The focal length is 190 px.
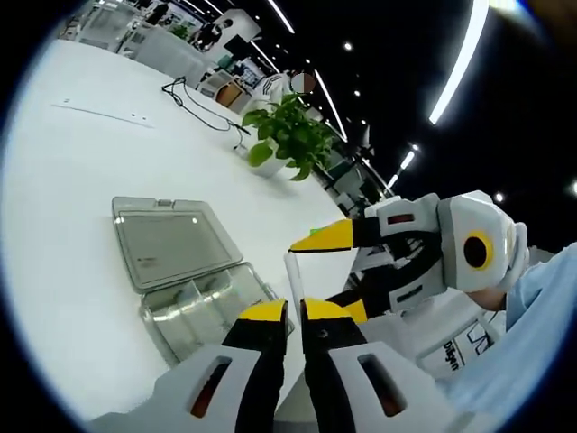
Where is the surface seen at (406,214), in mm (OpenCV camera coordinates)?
(92, -1, 136)

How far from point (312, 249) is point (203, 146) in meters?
0.497

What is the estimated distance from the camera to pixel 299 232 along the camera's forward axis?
636 millimetres

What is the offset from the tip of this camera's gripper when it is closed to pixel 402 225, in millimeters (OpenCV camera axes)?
(84, -50, 20)

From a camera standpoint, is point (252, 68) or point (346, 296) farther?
point (252, 68)

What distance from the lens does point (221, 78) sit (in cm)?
216.9

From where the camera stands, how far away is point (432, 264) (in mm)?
130

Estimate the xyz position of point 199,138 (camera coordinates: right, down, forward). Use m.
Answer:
(-0.284, -0.234, 0.495)

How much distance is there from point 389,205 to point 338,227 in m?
0.047

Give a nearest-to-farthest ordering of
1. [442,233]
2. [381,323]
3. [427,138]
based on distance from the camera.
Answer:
[442,233] → [381,323] → [427,138]

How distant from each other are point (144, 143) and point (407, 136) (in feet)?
16.121

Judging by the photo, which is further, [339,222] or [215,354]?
[339,222]

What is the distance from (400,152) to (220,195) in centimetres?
533.3

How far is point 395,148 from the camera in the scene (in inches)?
176.45

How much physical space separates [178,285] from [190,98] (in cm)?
85.0

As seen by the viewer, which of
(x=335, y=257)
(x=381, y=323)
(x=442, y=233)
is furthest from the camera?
(x=335, y=257)

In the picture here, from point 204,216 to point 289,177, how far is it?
82.1 cm

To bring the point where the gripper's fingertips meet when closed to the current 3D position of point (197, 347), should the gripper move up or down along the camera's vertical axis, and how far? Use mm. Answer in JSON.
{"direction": "down", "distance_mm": 89}

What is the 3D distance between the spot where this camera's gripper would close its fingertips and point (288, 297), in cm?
25.9

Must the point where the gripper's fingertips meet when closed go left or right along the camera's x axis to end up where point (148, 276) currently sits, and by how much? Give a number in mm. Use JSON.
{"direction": "left", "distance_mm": 147}

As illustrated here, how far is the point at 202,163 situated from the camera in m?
0.423

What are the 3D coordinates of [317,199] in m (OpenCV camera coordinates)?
(0.166, -0.106, 1.271)

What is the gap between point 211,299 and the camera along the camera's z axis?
0.719 ft

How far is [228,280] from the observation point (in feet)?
0.833

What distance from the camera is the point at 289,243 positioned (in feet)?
1.701

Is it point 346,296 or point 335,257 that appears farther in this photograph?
point 335,257

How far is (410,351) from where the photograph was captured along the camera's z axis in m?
0.213
